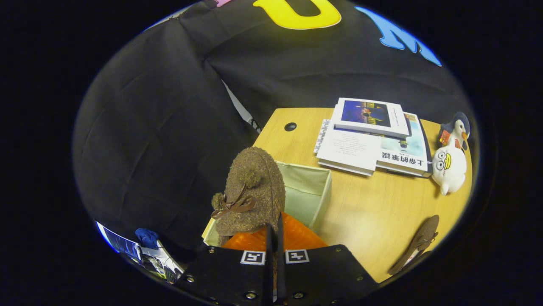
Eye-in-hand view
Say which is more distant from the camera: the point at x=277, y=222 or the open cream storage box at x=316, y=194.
open cream storage box at x=316, y=194
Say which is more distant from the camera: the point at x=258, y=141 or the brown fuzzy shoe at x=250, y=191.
point at x=258, y=141
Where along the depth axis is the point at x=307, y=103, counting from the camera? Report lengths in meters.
0.649
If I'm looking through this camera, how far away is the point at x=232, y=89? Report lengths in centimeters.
77.0
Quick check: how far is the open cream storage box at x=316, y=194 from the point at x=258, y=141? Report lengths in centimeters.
38.4
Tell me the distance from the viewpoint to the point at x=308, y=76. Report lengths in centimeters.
50.6
